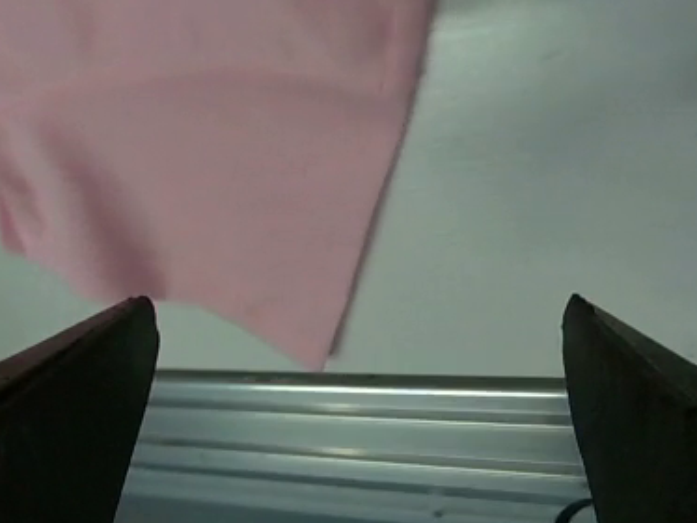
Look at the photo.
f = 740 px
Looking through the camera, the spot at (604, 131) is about 194 millimeters away.
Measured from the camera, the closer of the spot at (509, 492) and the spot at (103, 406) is the spot at (103, 406).
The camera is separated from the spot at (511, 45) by 188 millimeters.
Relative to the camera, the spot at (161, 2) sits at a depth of 216 millimeters.
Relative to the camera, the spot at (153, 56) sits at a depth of 229 millimeters.
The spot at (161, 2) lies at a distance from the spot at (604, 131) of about 133 millimeters.
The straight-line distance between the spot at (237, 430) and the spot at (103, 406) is 230 millimeters.
